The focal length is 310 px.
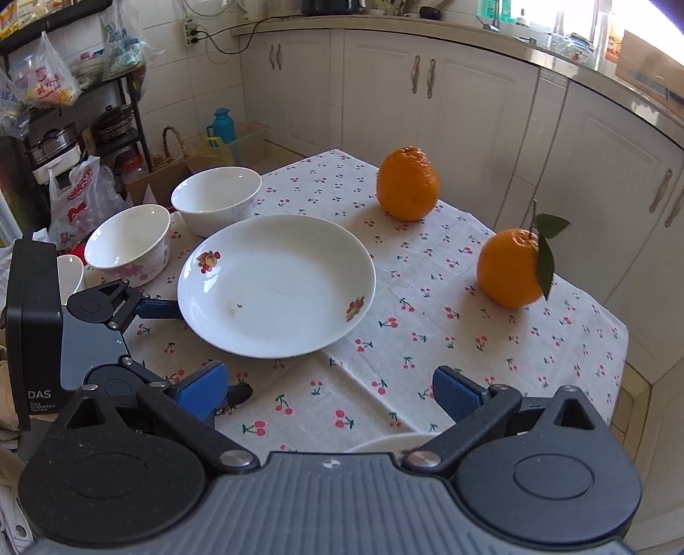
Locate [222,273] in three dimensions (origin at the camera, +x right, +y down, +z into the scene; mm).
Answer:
(-112, -20, 317)

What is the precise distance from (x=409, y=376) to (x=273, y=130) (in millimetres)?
1733

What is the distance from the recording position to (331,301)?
30.7cm

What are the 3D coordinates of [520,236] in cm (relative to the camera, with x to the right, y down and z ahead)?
(18.2, -5.4, 26.3)

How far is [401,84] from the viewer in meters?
0.912

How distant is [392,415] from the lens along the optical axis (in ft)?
0.745

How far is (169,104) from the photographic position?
4.448 ft

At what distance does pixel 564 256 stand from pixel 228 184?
95.2cm

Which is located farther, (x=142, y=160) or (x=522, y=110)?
(x=142, y=160)

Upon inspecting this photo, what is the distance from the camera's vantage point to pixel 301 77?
4.020 ft

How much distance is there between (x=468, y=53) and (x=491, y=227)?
1.912 feet

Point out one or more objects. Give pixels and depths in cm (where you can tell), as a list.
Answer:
- cluttered metal shelf (64, 127)
- cherry-print cloth (470, 333): 28.3 cm
- tabletop (427, 341): 27.7 cm
- fruit-print plate (275, 283): 32.0 cm

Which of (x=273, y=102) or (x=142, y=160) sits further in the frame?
(x=273, y=102)

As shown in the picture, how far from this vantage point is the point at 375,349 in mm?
272

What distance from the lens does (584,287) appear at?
773 mm

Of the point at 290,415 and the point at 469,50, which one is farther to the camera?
the point at 469,50

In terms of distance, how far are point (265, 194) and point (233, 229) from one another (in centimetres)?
12.8

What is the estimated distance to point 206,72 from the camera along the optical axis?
4.491ft
